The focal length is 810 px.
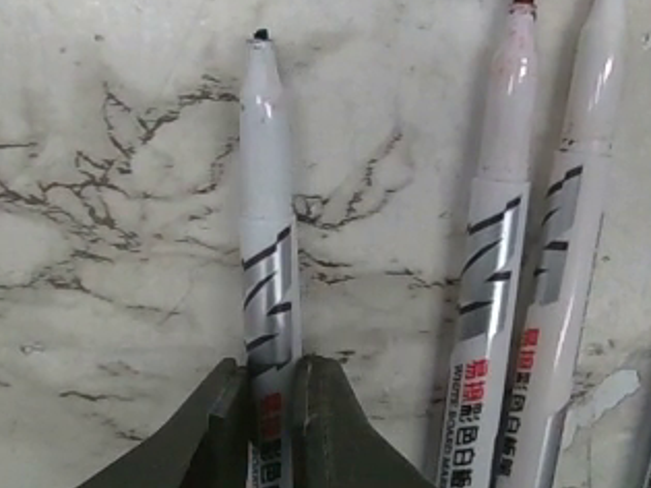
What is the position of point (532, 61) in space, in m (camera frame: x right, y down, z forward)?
(0.036, -0.032, 0.143)

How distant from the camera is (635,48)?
0.144 meters

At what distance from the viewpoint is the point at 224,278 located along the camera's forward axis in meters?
0.150

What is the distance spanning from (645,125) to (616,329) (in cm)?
3.8

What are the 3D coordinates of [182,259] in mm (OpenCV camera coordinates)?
(-26, 3, 149)

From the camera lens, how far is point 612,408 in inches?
6.20

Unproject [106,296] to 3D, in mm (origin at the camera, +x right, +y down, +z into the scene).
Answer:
(-41, 10, 150)

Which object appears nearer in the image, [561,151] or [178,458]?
[178,458]

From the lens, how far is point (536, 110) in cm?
14.6

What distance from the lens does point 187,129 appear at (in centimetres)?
14.5

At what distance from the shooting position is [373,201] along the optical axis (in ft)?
0.486

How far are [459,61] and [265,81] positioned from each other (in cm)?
3.4

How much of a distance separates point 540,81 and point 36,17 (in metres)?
0.089

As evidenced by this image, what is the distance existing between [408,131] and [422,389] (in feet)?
0.161

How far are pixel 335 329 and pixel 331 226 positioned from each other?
0.78 inches

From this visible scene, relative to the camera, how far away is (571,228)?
14.3 centimetres

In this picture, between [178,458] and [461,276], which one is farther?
[461,276]

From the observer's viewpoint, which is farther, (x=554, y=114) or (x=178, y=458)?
(x=554, y=114)

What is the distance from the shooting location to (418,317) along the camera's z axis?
15.3cm

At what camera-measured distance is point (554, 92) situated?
0.145 meters

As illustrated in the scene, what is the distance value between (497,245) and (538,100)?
2.7 centimetres
